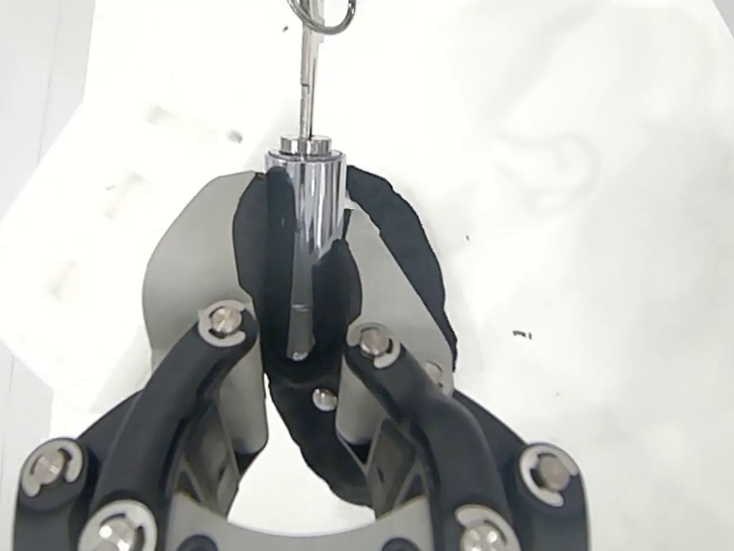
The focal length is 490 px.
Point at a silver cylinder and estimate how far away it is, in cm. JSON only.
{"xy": [315, 169], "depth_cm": 10.8}
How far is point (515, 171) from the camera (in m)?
0.371
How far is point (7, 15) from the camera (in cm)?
168.2
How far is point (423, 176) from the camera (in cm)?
39.1
